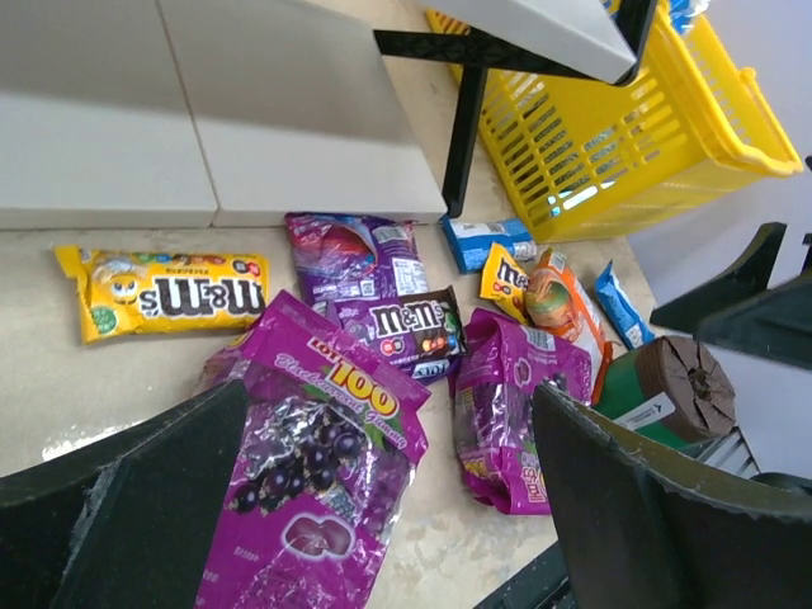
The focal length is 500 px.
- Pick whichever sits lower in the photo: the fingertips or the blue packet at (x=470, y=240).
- the fingertips
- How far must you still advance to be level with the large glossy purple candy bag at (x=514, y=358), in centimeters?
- 16.5cm
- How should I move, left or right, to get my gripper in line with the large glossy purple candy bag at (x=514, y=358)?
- right
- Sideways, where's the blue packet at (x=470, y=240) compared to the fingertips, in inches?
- right 2.7in
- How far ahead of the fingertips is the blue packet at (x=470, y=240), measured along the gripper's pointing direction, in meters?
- 0.311m
